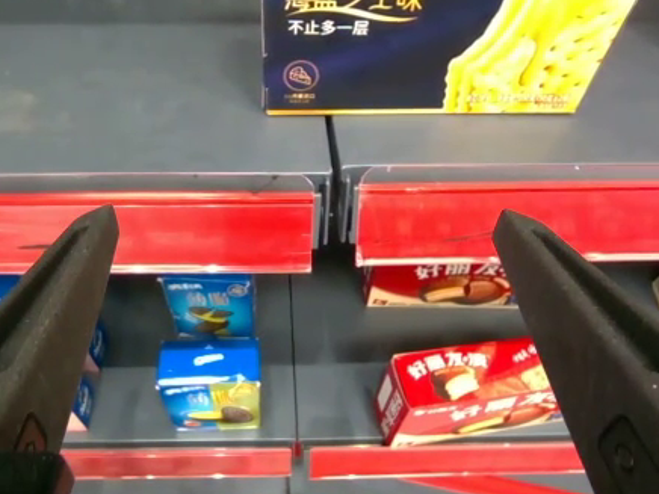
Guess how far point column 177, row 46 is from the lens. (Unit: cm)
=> 28.8
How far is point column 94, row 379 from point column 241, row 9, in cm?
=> 46.4
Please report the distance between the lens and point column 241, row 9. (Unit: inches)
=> 12.3
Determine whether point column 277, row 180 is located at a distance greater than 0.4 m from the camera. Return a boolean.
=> False
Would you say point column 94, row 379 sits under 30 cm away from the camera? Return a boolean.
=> False
